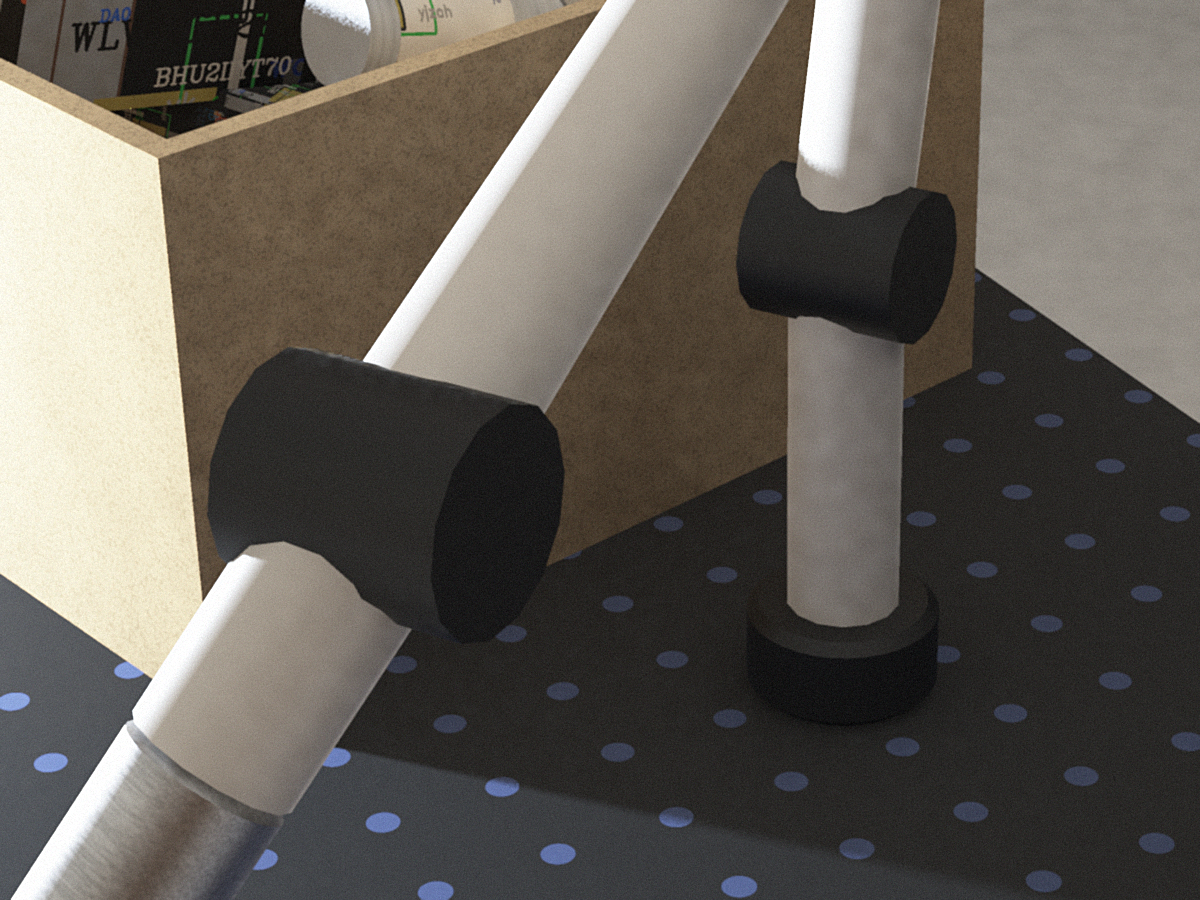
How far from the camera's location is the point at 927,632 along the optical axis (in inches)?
44.06

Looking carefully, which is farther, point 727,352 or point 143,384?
point 727,352

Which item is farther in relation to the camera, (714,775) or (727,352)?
(727,352)

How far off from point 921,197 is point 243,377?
24.1 centimetres

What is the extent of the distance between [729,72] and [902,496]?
48.5 centimetres

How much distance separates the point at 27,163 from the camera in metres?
1.10

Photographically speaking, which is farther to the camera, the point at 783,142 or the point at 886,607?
the point at 783,142

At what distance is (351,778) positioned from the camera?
1.10m

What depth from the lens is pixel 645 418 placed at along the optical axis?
1.24 m

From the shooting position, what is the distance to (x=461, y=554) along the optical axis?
65.4cm

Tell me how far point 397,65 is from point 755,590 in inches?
9.00

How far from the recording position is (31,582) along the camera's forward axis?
121.5 centimetres

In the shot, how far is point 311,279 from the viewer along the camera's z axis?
1.09 meters

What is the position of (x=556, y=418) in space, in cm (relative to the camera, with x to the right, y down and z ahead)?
(-1.7, -1.2, 120.2)

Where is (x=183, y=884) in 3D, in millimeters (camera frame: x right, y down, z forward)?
(-88, 92, 668)

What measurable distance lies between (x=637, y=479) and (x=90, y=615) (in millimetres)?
221

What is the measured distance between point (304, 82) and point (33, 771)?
0.40 m

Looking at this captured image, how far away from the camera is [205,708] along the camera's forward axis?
66.4cm

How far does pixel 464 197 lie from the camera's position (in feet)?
3.71

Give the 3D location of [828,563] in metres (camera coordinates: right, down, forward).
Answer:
(0.080, 0.040, 1.106)

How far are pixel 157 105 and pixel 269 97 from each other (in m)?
0.05
